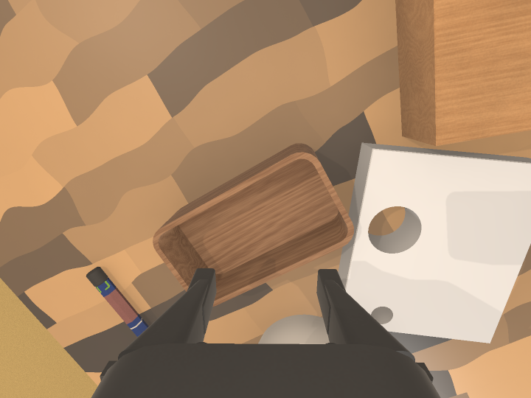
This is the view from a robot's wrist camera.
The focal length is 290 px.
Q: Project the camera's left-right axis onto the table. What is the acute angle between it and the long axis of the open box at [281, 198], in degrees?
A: 30
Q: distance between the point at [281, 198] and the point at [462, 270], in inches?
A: 4.6
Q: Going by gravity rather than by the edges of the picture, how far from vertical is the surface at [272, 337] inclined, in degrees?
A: 12
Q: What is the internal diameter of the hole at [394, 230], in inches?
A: 1.2
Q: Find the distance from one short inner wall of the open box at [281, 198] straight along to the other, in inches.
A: 4.0
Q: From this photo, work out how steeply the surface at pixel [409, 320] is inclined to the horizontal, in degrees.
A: 0
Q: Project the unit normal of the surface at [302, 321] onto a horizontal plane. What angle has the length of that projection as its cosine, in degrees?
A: 14
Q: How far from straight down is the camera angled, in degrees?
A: 19
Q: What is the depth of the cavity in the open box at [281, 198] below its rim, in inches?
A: 1.3
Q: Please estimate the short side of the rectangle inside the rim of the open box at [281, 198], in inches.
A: 2.1
